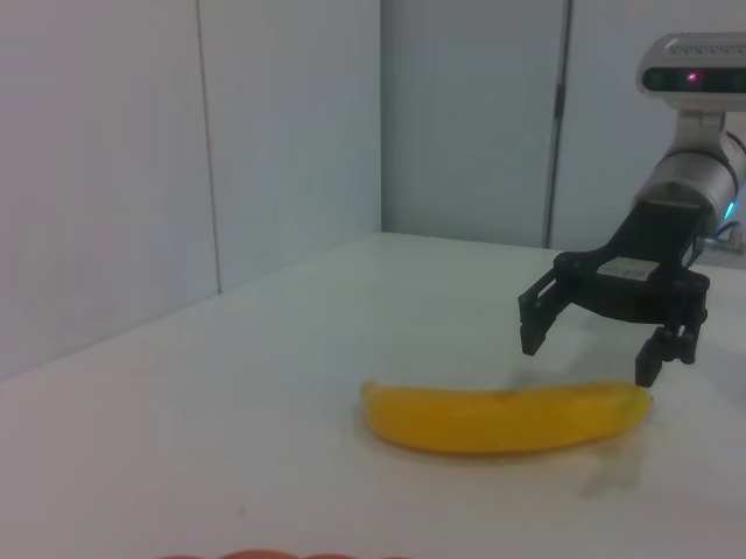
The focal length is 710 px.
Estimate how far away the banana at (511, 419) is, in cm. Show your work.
True size ~ 18.0 cm
Endpoints: (366, 419), (642, 419)
Size in the image = 642 - 366 = 276 px
Distance from the camera = focal length * true size / size in the image = 710 * 18.0 / 276 = 46.3 cm
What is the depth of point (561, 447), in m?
0.45
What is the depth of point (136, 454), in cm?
44.1
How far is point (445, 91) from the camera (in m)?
1.03
